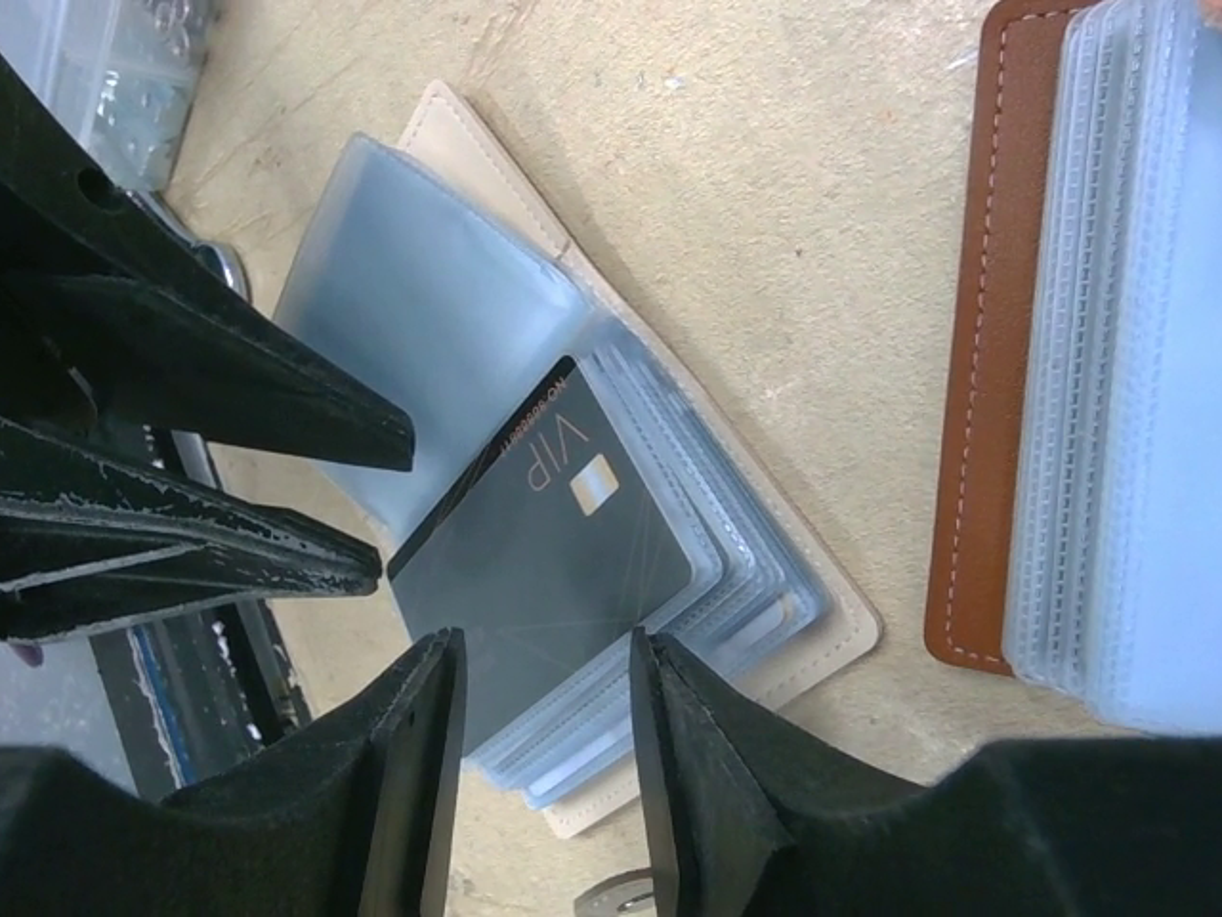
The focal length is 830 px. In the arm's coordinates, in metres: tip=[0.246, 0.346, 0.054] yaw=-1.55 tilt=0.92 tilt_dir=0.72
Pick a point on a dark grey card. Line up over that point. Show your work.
Dark grey card: pixel (541, 558)
Spot straight below the gripper: (621, 642)
Error right in the image ≈ -0.022 m
Error up in the image ≈ 0.014 m
Image right, in the arm's axes = (cos(yaw), sin(yaw)) = (cos(-1.55), sin(-1.55)) = (0.021, -1.000)
Image up, in the arm's axes = (-sin(yaw), cos(yaw)) = (1.000, 0.021)
Move = error right × image right + error up × image up = -0.022 × (0.021, -1.000) + 0.014 × (1.000, 0.021) = (0.014, 0.022) m
Goal = tip + move = (0.246, 0.346) + (0.014, 0.022) = (0.260, 0.368) m
Length of the move = √(0.014² + 0.022²) = 0.026 m
Lined up before moving (within 0.02 m)? 0.026 ≥ 0.02, so no
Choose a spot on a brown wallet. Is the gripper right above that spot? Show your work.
Brown wallet: pixel (1030, 71)
Spot straight below the gripper: (621, 642)
Error right in the image ≈ 0.068 m
Error up in the image ≈ 0.095 m
Image right, in the arm's axes = (cos(yaw), sin(yaw)) = (cos(-1.55), sin(-1.55)) = (0.021, -1.000)
Image up, in the arm's axes = (-sin(yaw), cos(yaw)) = (1.000, 0.021)
Move = error right × image right + error up × image up = 0.068 × (0.021, -1.000) + 0.095 × (1.000, 0.021) = (0.096, -0.066) m
Goal = tip + move = (0.246, 0.346) + (0.096, -0.066) = (0.342, 0.280) m
Length of the move = √(0.096² + (-0.066)²) = 0.116 m
Lined up (within 0.02 m)? 0.116 ≥ 0.02, so no
